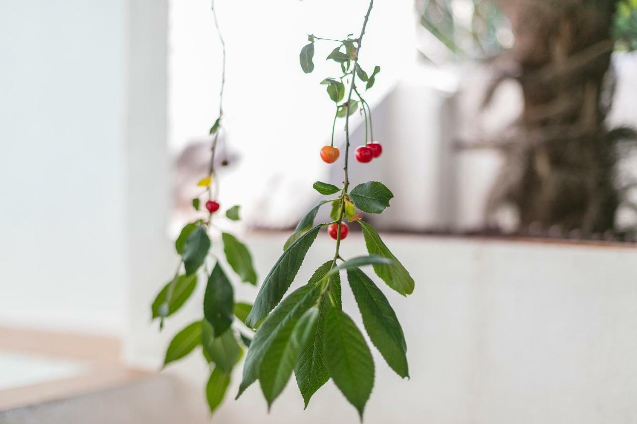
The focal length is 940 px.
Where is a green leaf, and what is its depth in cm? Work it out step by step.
Pixel: (316, 344)
Endpoints: (306, 407), (331, 260)
Span in the image = sqrt((331 - 306)^2 + (407 - 260)^2) = 149 px
Real span: about 12.0 cm
Distance = focal length * real span / span in the image = 940 * 12.0 / 149 = 75.7 cm
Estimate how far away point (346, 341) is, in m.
0.66
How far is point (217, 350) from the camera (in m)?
1.08
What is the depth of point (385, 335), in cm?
68.6
